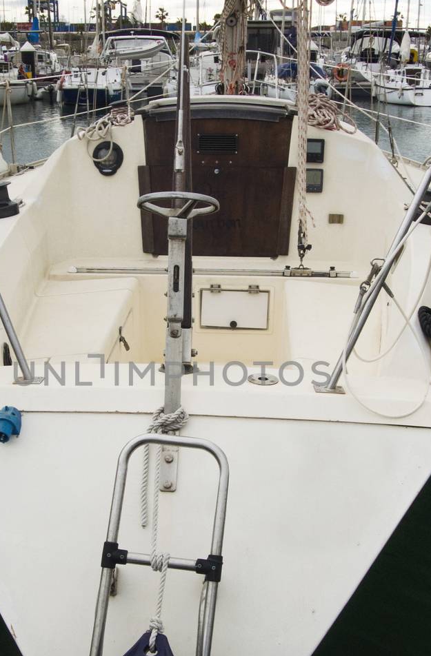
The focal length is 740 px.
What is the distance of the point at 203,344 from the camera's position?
15.0 ft

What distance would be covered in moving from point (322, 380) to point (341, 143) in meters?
2.76

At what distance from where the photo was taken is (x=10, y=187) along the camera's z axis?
217 inches

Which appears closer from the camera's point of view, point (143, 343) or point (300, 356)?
point (300, 356)

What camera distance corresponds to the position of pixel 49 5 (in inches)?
1298

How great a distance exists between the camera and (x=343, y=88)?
25.4 meters

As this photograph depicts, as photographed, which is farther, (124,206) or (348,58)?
(348,58)

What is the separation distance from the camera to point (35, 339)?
3755 mm

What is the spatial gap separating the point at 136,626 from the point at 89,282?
9.27 feet

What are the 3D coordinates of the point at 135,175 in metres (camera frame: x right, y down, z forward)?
(-0.56, -1.06, 5.17)

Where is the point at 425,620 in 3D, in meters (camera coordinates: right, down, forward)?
(0.93, 1.30, 3.27)

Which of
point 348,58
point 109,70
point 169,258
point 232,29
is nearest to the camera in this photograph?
point 169,258

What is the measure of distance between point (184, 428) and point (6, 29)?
5123 cm

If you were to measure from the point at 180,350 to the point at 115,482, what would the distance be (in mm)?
435

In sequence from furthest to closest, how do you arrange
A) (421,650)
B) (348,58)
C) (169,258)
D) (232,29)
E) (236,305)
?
(348,58), (232,29), (236,305), (421,650), (169,258)

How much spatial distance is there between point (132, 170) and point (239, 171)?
791mm

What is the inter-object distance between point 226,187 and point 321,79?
4.18m

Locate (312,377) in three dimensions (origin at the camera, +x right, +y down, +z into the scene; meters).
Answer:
(0.38, 0.20, 2.93)

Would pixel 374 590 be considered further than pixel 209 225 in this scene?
No

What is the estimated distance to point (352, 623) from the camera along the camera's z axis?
319 centimetres

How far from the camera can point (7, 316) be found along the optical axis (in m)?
2.48

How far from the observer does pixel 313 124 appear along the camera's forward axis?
514 cm

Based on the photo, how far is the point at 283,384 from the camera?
2.56 m
